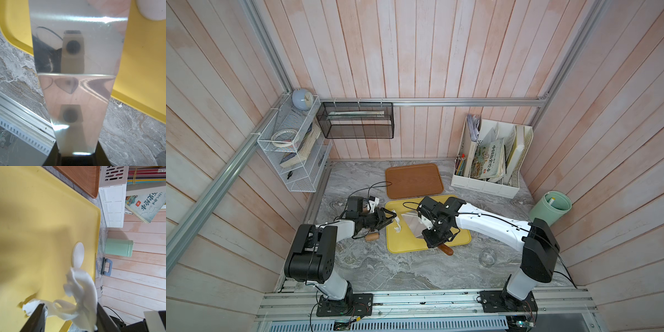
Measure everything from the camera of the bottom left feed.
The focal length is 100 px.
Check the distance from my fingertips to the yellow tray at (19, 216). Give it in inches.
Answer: Around 3.8 inches to the yellow tray at (19, 216).
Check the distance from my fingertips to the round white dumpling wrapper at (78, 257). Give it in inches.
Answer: Around 6.5 inches to the round white dumpling wrapper at (78, 257).
